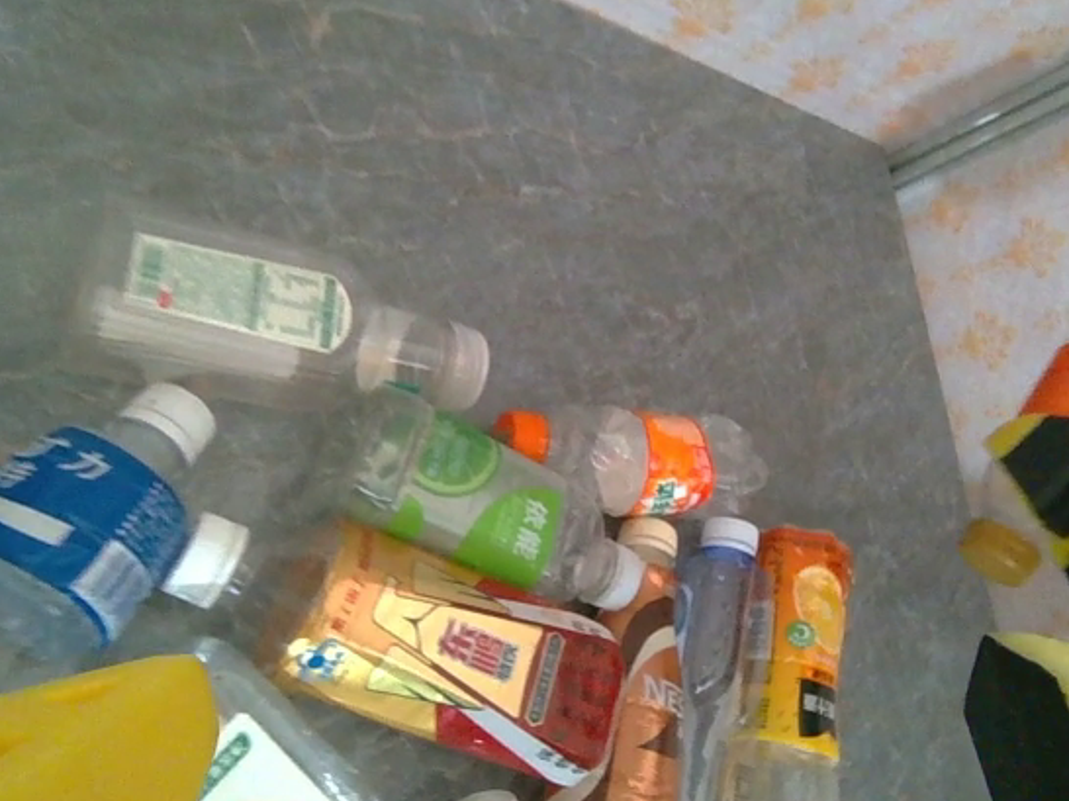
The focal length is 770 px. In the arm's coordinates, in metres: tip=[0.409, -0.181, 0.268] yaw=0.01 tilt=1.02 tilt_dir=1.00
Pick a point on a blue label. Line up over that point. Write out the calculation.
Blue label: pixel (75, 514)
Spot straight below the gripper: (131, 669)
Error right in the picture ≈ -0.034 m
Error up in the picture ≈ 0.043 m
Picture right, in the arm's axes = (cos(yaw), sin(yaw)) = (cos(0.01), sin(0.01)) = (1.000, 0.010)
Picture up, in the arm's axes = (-sin(yaw), cos(yaw)) = (-0.010, 1.000)
Move = error right × picture right + error up × picture up = -0.034 × (1.000, 0.010) + 0.043 × (-0.010, 1.000) = (-0.034, 0.043) m
Goal = tip + move = (0.409, -0.181) + (-0.034, 0.043) = (0.375, -0.138) m
Distance to move = √((-0.034)² + 0.043²) = 0.055 m
Lined up before the move (within 0.02 m)? 0.055 ≥ 0.02, so no
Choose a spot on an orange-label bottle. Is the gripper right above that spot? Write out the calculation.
Orange-label bottle: pixel (807, 565)
Spot straight below the gripper: (131, 669)
Error right in the picture ≈ 0.332 m
Error up in the picture ≈ 0.055 m
Picture right, in the arm's axes = (cos(yaw), sin(yaw)) = (cos(0.01), sin(0.01)) = (1.000, 0.010)
Picture up, in the arm's axes = (-sin(yaw), cos(yaw)) = (-0.010, 1.000)
Move = error right × picture right + error up × picture up = 0.332 × (1.000, 0.010) + 0.055 × (-0.010, 1.000) = (0.331, 0.058) m
Goal = tip + move = (0.409, -0.181) + (0.331, 0.058) = (0.740, -0.123) m
Distance to move = √(0.331² + 0.058²) = 0.336 m
Lined up (within 0.02 m)? 0.336 ≥ 0.02, so no
